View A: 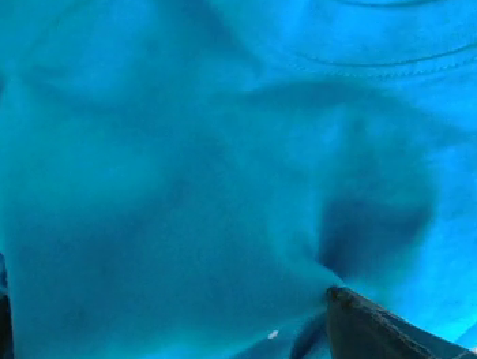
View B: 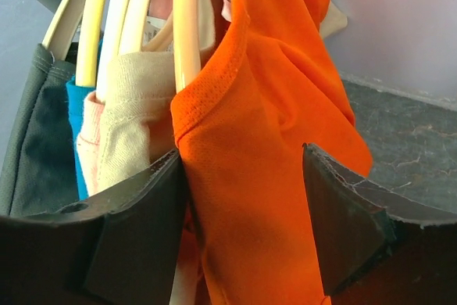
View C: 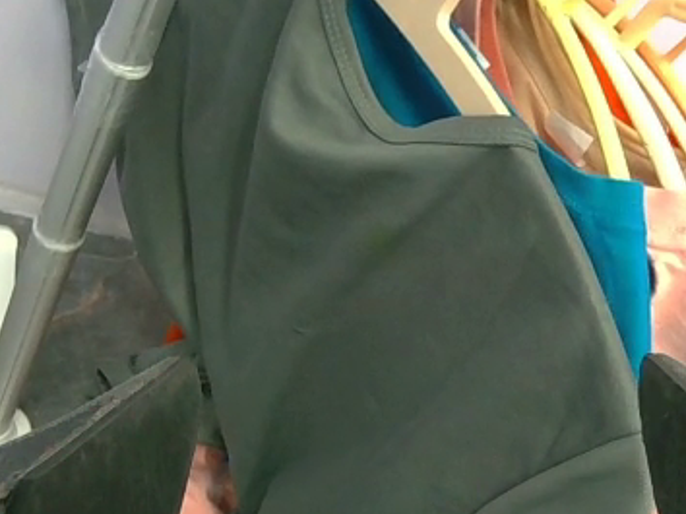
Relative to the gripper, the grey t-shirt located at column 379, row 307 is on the left.
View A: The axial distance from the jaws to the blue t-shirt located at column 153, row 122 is 2.7 cm.
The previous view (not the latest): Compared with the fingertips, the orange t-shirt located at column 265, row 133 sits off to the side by 1.0 cm to the right.
